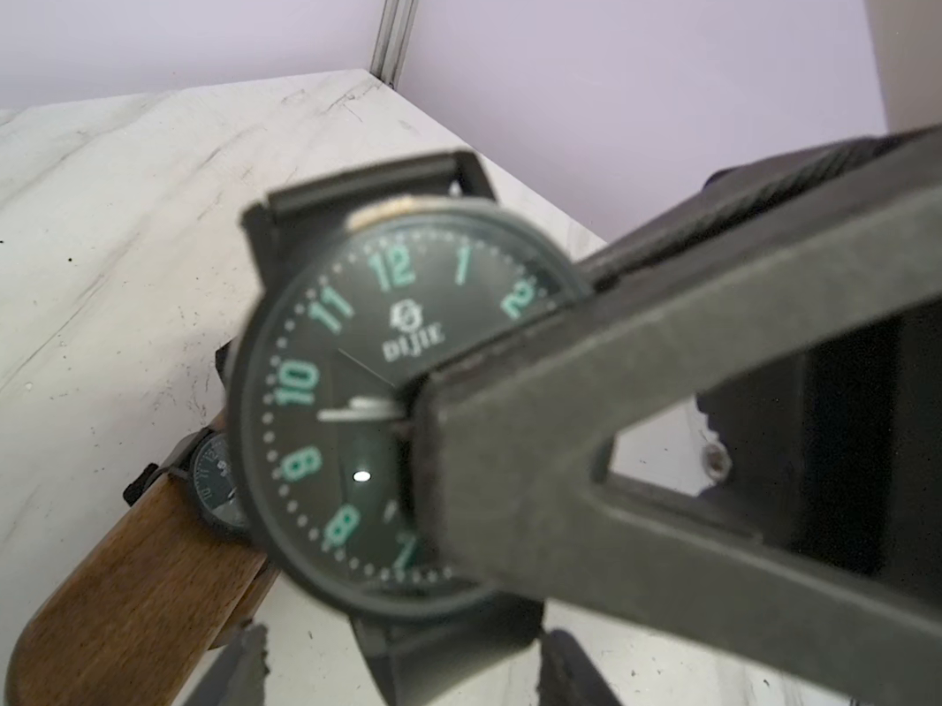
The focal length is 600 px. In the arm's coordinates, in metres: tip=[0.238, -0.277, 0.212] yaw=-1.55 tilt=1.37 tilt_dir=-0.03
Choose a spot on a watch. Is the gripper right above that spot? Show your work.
Watch: pixel (383, 411)
Where the gripper would land: (410, 663)
Error right in the picture ~ -0.018 m
Error up in the picture ~ -0.004 m
Picture right, in the arm's axes = (cos(yaw), sin(yaw)) = (cos(-1.55), sin(-1.55)) = (0.021, -1.000)
Picture up, in the arm's axes = (-sin(yaw), cos(yaw)) = (1.000, 0.021)
Move = error right * picture right + error up * picture up = -0.018 * (0.021, -1.000) + (-0.004) * (1.000, 0.021) = (-0.004, 0.018) m
Target = tip + move = (0.238, -0.277) + (-0.004, 0.018) = (0.234, -0.259) m
Distance to move = sqrt((-0.004)**2 + 0.018**2) = 0.018 m
Lined up (within 0.02 m)? 0.018 < 0.02, so yes
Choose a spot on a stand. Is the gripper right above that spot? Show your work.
Stand: pixel (126, 620)
Where the gripper would land: (410, 663)
Error right in the picture ~ -0.063 m
Error up in the picture ~ 0.050 m
Picture right, in the arm's axes = (cos(yaw), sin(yaw)) = (cos(-1.55), sin(-1.55)) = (0.021, -1.000)
Picture up, in the arm's axes = (-sin(yaw), cos(yaw)) = (1.000, 0.021)
Move = error right * picture right + error up * picture up = -0.063 * (0.021, -1.000) + 0.050 * (1.000, 0.021) = (0.049, 0.064) m
Target = tip + move = (0.238, -0.277) + (0.049, 0.064) = (0.287, -0.213) m
Distance to move = sqrt(0.049**2 + 0.064**2) = 0.081 m
Lined up (within 0.02 m)? 0.081 >= 0.02, so no
